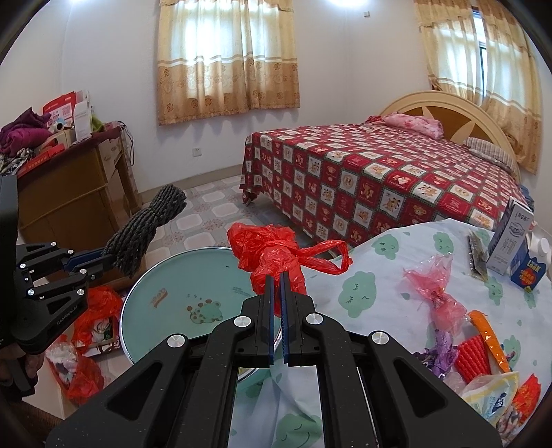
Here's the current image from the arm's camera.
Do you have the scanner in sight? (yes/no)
no
Give a pixel on any table, and its distance along the optical axis in m.
(362, 286), 0.23 m
